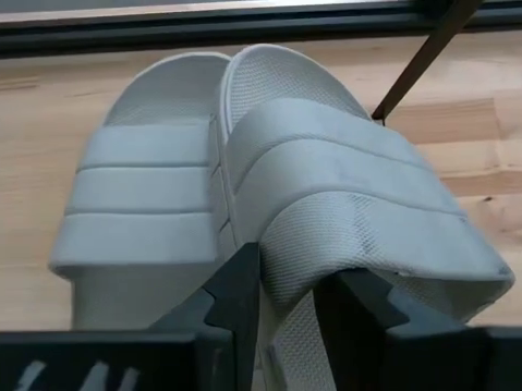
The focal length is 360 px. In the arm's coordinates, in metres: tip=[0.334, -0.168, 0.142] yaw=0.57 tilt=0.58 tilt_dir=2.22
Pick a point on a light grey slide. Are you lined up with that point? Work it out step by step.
Light grey slide: at (359, 207)
Spot straight below the gripper: (290, 257)
Gap right in the image ≈ 0.018 m
Gap up in the image ≈ 0.013 m
Image right, in the arm's axes = (cos(yaw), sin(yaw)) = (cos(0.57), sin(0.57)) = (0.842, 0.540)
Image up, in the arm's axes = (-sin(yaw), cos(yaw)) = (-0.540, 0.842)
Move = gap right × image right + gap up × image up = 0.018 × (0.842, 0.540) + 0.013 × (-0.540, 0.842) = (0.008, 0.021) m
New position = tip + move = (0.334, -0.168) + (0.008, 0.021) = (0.342, -0.147) m
Distance to move = √(0.008² + 0.021²) = 0.022 m
Lined up (within 0.02 m)? 0.022 ≥ 0.02, so no
